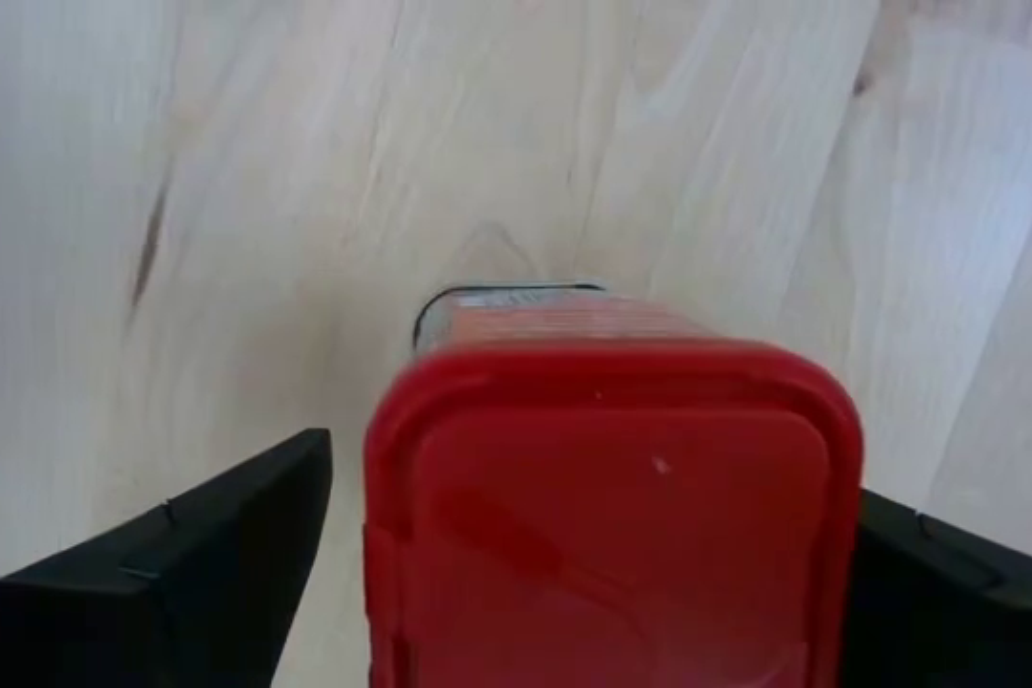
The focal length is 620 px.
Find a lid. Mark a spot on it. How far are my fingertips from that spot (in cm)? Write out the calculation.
Where the fingertips would meet: pixel (515, 458), depth ≈ 11.0 cm
Lid: pixel (612, 478), depth ≈ 5.6 cm
Forward = object depth - fingertip depth = 5.6 - 11.0 = -5.4 cm
Right of the fingertips ≈ 0.4 cm
Down from the fingertips ≈ -0.7 cm
Distance = sqrt(forward^2 + right^2 + down^2) = sqrt((-5.4)^2 + 0.4^2 + (-0.7)^2) = 5.5 cm
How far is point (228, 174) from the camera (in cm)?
12.9
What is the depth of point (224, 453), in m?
0.140
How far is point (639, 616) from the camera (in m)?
0.059
